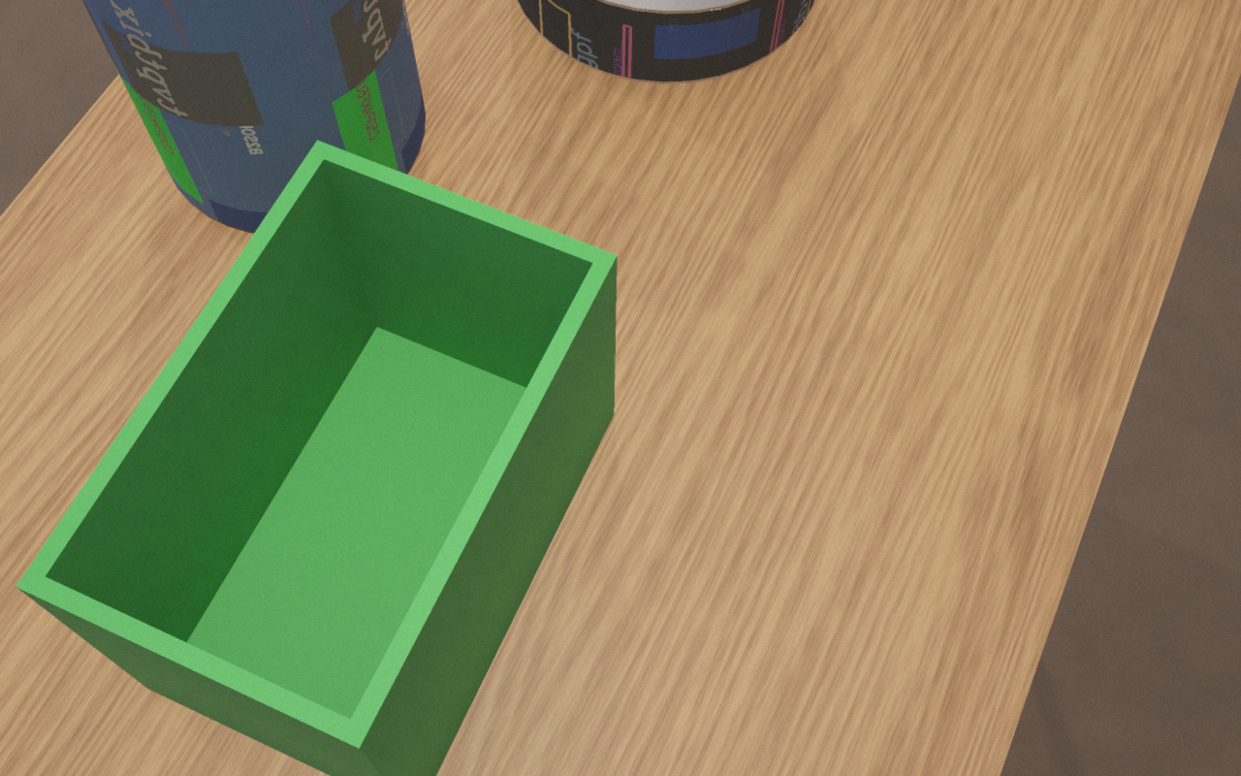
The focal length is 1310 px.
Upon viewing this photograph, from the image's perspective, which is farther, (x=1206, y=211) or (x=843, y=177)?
(x=1206, y=211)

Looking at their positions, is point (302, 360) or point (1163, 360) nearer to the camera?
point (302, 360)

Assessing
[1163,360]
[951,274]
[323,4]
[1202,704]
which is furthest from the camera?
[1163,360]

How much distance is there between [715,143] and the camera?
1.104 ft

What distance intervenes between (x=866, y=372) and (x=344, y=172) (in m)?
0.13

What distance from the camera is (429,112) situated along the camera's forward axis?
34.0cm

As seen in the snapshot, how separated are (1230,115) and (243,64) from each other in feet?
2.69

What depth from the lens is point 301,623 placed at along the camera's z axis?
0.28 meters

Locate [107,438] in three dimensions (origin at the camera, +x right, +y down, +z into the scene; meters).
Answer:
(-0.116, 0.012, 0.298)

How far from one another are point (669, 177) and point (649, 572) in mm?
104

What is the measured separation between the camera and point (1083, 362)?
1.015 feet

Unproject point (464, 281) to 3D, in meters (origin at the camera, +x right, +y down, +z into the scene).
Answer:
(-0.032, -0.022, 0.268)

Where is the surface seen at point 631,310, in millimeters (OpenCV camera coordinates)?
(3, -18, 314)

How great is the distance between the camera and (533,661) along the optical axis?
10.87 inches

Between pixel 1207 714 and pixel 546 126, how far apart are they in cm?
56.8

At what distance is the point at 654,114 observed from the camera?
0.34 metres

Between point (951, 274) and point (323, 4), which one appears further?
point (951, 274)

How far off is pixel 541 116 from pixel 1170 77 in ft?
0.55

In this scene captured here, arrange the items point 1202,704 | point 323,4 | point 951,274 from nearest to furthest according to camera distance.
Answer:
point 323,4, point 951,274, point 1202,704

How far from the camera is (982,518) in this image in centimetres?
29.2

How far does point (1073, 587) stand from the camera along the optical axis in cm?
75.1

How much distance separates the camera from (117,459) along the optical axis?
221mm

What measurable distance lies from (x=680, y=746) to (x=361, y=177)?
0.13 m
